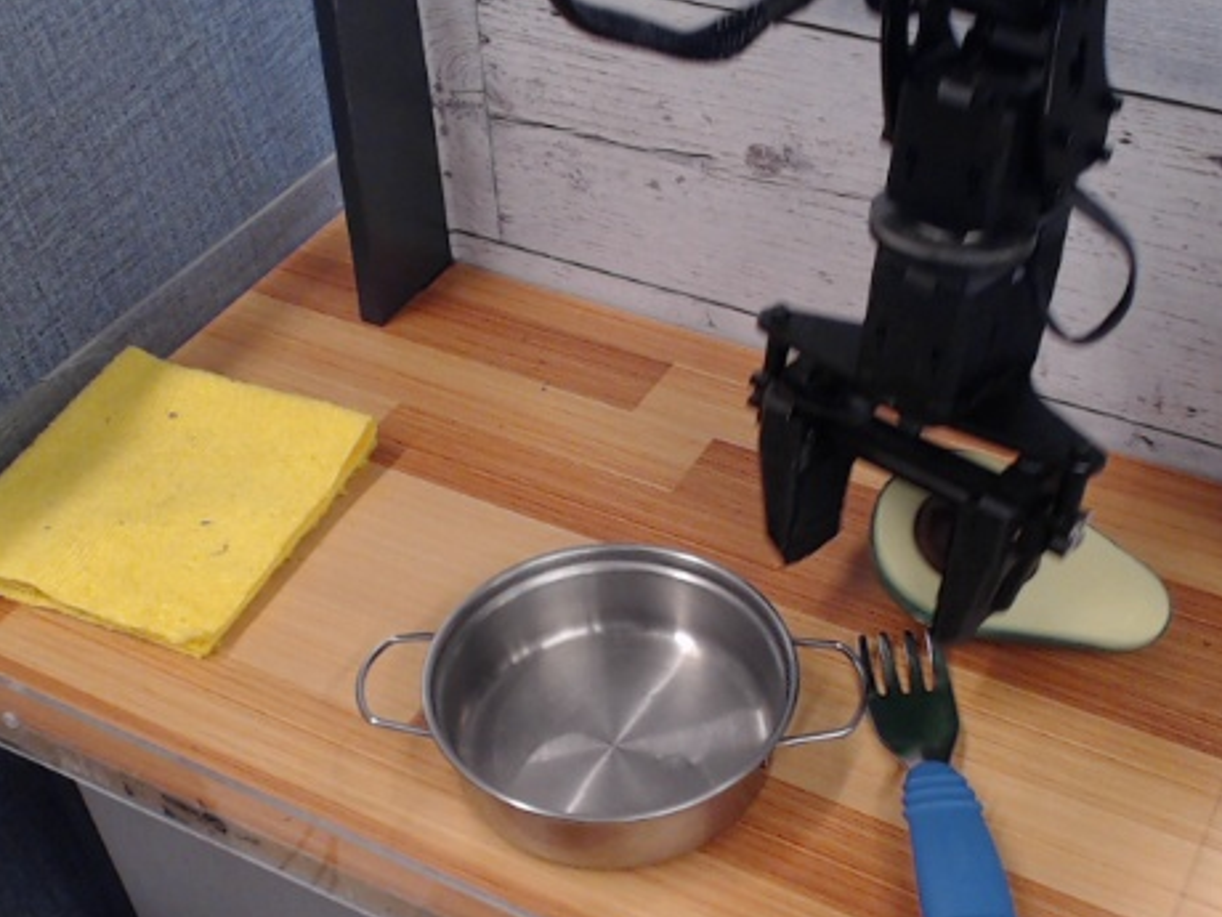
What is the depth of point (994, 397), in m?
0.410
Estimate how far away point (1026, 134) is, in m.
0.365
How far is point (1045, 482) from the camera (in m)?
0.402
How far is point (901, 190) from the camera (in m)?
0.379
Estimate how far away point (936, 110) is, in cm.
36.3
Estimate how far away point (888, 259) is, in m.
0.391
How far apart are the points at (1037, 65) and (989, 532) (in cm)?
11.1
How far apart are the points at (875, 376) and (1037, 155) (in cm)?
7.2
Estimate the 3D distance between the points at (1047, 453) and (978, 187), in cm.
6.7
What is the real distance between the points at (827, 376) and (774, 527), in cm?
4.7
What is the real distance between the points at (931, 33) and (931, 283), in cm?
5.8
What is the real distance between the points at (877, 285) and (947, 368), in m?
0.027
